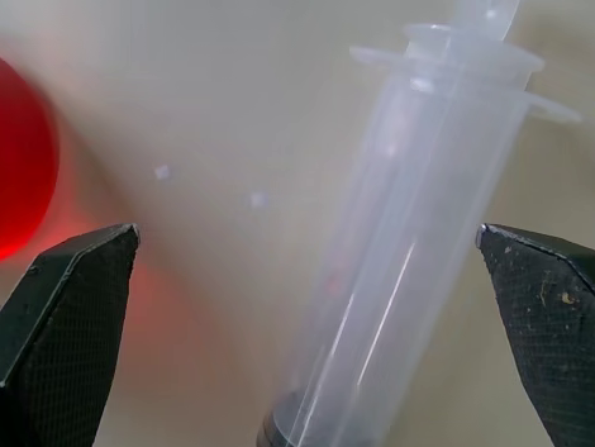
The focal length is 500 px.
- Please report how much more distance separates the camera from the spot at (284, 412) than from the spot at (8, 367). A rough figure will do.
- That's about 0.10 m.
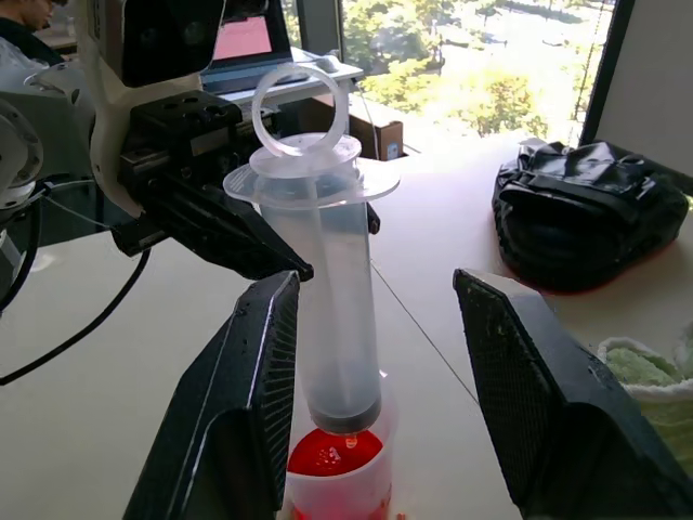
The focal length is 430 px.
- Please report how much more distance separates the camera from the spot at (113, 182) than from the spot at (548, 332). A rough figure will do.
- That's about 0.11 m.
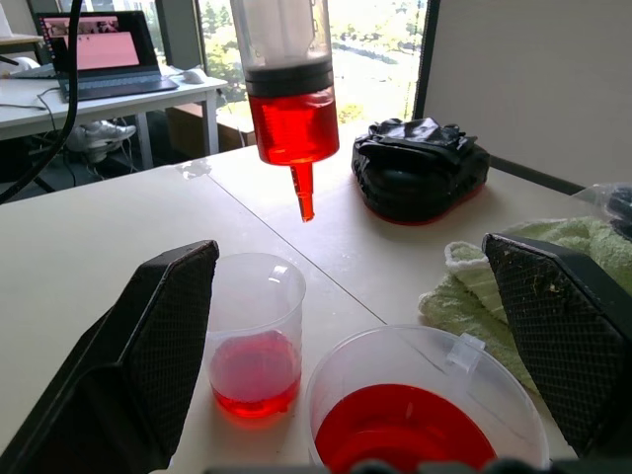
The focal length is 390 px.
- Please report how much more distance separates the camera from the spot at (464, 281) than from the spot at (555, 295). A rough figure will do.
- That's about 0.26 m.
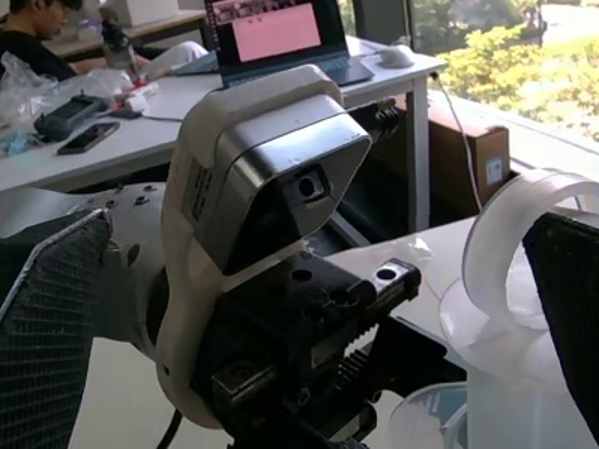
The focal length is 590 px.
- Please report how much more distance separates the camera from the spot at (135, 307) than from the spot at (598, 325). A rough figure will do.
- That's about 0.11 m.
